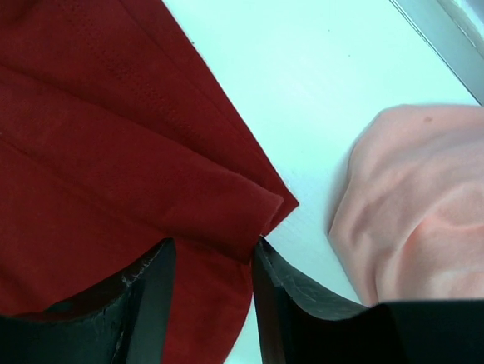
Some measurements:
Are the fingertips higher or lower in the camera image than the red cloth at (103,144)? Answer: lower
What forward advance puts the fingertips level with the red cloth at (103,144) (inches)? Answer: 2.1
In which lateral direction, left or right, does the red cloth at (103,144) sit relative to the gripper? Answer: left
